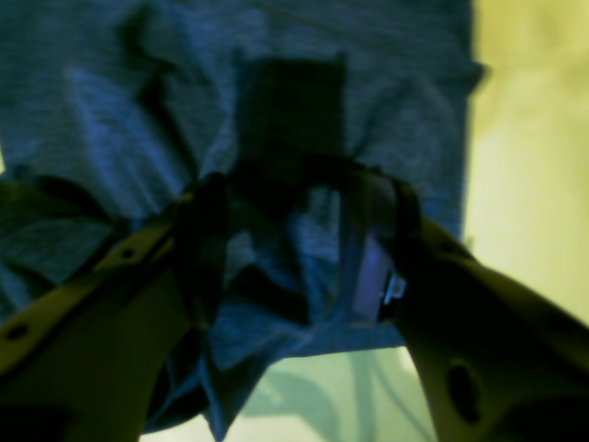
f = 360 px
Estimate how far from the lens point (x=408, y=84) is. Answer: The estimated depth of point (x=408, y=84) from the camera is 16.7 cm.
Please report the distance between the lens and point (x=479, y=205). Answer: The distance from the camera to point (x=479, y=205) is 19.7 cm.
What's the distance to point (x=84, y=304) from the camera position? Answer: Relative to the camera, point (x=84, y=304) sits at a depth of 6.5 cm.
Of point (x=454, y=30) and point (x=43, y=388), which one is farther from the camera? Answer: Between point (x=43, y=388) and point (x=454, y=30), the more distant from the lens is point (x=454, y=30).
